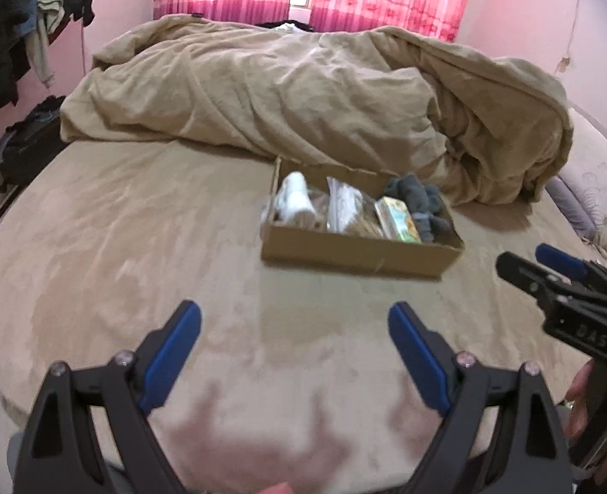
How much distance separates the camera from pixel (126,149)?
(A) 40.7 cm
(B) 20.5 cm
(A)
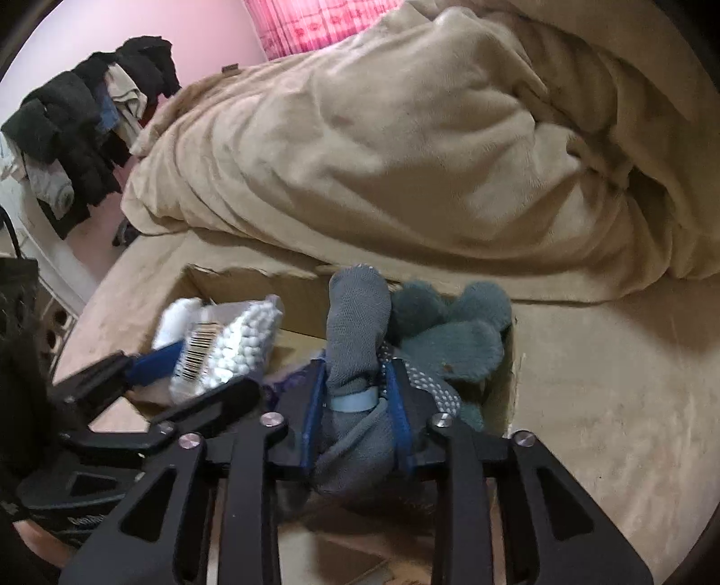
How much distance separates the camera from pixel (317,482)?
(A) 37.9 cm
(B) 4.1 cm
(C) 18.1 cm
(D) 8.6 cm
(D)
